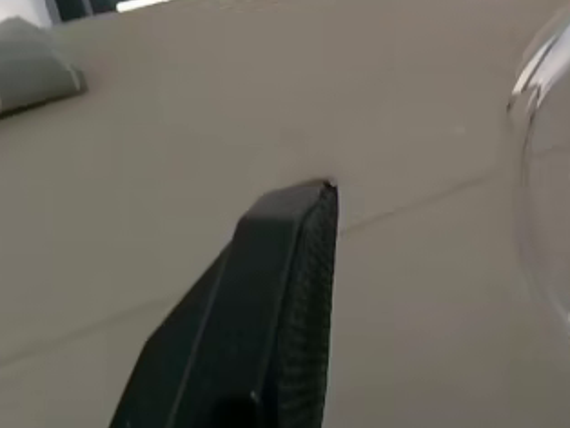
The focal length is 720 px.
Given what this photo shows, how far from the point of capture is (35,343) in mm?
207

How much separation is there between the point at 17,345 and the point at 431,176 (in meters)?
0.131

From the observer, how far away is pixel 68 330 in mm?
208

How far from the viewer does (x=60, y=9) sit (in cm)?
69.2

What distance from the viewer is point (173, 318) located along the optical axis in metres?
0.072

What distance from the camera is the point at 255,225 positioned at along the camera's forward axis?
81 millimetres

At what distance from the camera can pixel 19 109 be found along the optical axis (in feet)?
1.277

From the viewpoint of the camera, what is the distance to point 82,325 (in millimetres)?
209

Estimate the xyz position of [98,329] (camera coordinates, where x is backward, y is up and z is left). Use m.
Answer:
(-0.206, -0.031, 0.049)

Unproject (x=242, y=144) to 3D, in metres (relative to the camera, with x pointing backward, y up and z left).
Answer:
(-0.295, 0.028, 0.016)

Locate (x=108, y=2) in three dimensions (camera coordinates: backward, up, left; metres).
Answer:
(-0.690, 0.200, 0.164)

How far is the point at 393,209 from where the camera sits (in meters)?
0.223

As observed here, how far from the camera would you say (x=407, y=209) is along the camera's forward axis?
0.723 feet
